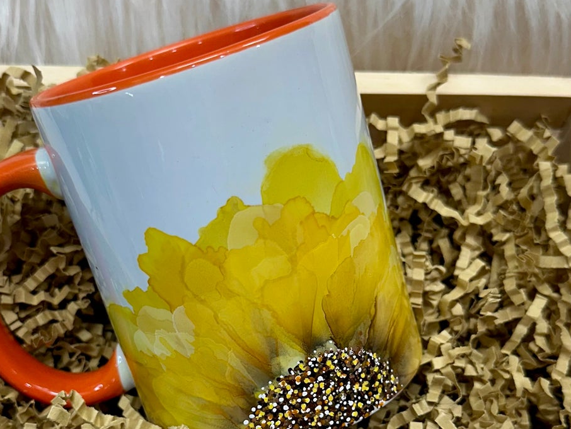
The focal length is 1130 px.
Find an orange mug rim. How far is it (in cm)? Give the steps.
Location: (182, 55)
Edges: (31, 103), (335, 6)
Size in pixels = sqrt((335 - 31)^2 + (103 - 6)^2) = 319 px
True size ≈ 7.9 cm
Distance from the camera = focal length * true size / size in pixels = 1130 * 7.9 / 319 = 28.0 cm
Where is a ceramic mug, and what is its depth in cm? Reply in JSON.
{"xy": [216, 237], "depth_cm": 26.7}
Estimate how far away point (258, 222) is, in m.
0.266
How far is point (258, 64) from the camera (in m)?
0.254
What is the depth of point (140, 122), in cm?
25.5
